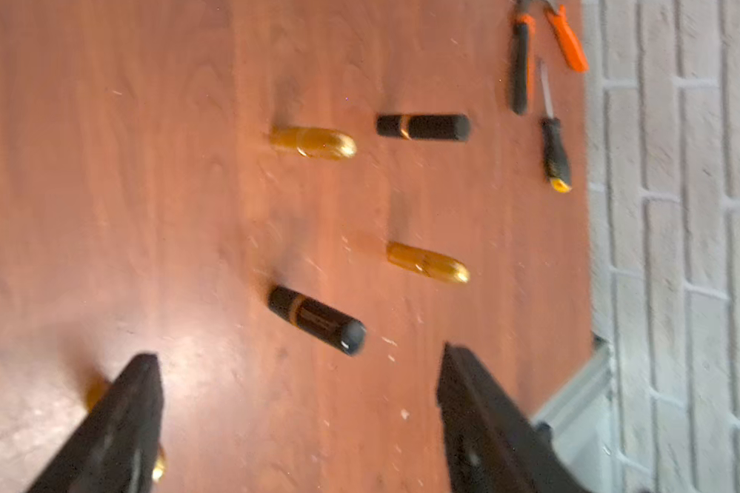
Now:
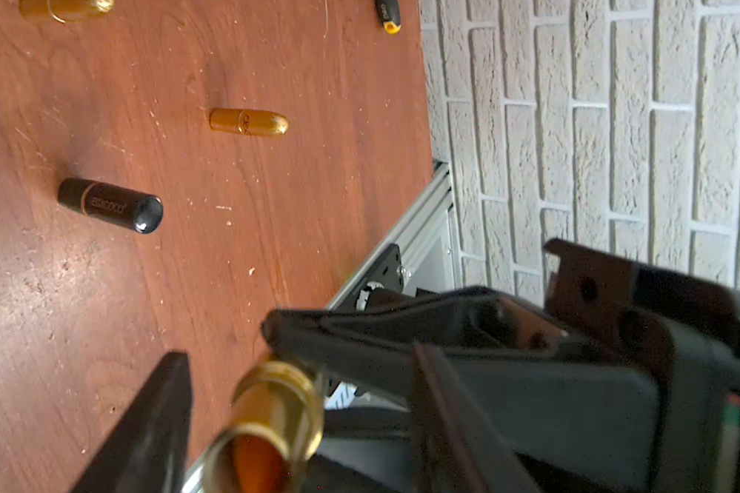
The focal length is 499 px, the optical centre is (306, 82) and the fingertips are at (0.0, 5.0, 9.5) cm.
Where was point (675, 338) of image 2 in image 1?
out of view
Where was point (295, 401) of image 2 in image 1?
out of view
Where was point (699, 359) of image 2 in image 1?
out of view
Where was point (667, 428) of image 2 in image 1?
out of view
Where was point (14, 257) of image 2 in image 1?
[229, 347]
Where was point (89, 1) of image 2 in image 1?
[335, 145]
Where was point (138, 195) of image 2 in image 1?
[342, 316]
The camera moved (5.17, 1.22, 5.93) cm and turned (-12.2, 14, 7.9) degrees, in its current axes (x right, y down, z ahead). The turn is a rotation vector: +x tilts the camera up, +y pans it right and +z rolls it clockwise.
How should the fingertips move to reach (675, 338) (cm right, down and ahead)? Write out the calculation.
Match in image 1: out of view, so can't triangulate
Estimated depth ≈ 11.4 cm
Right of the camera ≈ 8.5 cm
Down from the camera ≈ 5.5 cm
From the fingertips = (right, down, depth) - fingertips = (8.5, 5.5, 11.4) - (0.0, 5.0, 9.5) = (8.5, 0.5, 1.9) cm
Is that point where the fingertips would close? no
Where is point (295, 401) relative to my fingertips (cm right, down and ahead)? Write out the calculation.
Match in image 1: out of view, so can't triangulate
Estimated depth ≈ 10.4 cm
Right of the camera ≈ -0.2 cm
Down from the camera ≈ 6.2 cm
From the fingertips = (right, down, depth) - fingertips = (-0.2, 6.2, 10.4) - (0.0, 5.0, 9.5) = (-0.2, 1.2, 0.9) cm
Is that point where the fingertips would close? maybe
